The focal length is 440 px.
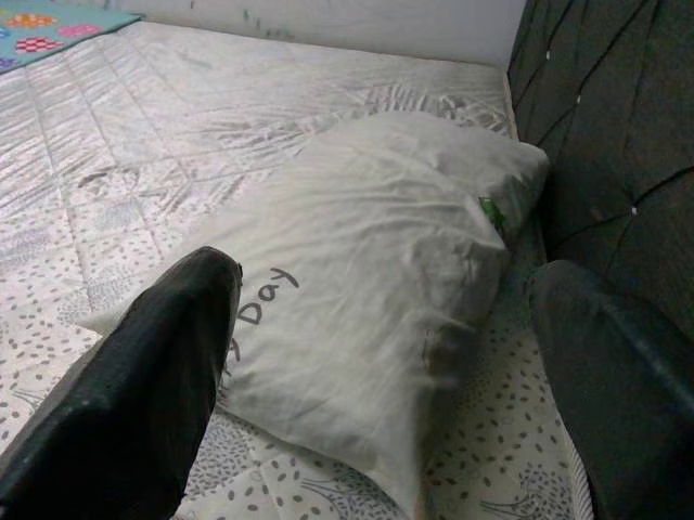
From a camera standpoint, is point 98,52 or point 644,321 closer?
point 644,321

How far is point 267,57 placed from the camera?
4.176ft

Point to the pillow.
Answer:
(369,216)

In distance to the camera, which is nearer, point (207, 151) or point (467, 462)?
point (467, 462)

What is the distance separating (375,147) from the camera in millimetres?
543

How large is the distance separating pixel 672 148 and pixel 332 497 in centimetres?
43.0

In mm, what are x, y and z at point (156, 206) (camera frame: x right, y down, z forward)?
(-304, -80, 697)

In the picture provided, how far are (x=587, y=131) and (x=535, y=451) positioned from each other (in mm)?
414

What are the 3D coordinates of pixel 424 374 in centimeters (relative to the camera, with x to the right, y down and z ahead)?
(6.2, 9.6, 35.9)

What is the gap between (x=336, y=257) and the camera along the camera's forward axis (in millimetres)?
406

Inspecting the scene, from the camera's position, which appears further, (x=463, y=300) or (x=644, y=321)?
(x=463, y=300)

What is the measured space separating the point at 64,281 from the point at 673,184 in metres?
0.675

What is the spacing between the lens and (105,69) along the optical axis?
112.0 centimetres

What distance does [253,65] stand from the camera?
1219 mm

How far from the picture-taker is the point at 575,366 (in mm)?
83

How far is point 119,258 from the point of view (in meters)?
0.602

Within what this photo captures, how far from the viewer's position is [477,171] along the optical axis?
0.540m

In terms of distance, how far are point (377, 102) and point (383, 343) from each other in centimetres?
83.7
